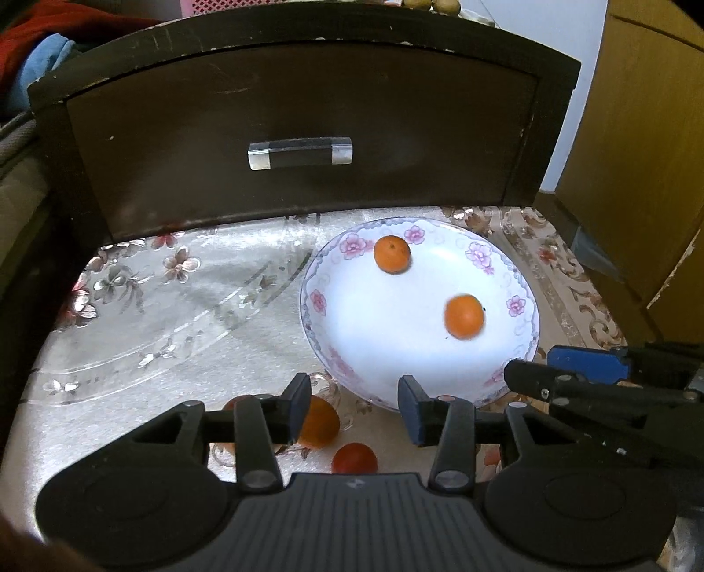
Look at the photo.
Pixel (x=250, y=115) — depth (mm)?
~232 millimeters
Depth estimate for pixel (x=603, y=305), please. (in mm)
~272 millimeters
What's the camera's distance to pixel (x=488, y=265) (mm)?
~268 millimeters
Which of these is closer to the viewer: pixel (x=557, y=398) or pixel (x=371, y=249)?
pixel (x=557, y=398)
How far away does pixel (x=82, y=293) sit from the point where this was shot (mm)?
~254 millimeters
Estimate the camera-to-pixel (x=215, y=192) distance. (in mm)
~283 millimeters
